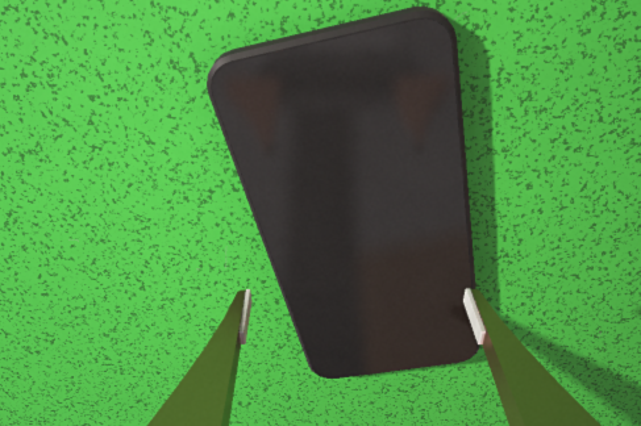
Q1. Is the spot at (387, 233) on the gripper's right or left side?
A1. right

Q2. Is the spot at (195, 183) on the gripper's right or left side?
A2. left

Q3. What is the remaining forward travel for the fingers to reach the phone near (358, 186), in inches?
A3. 1.6in

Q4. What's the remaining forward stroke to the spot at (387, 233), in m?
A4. 0.041m

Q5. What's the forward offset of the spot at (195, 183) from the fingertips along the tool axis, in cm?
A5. 5.0cm

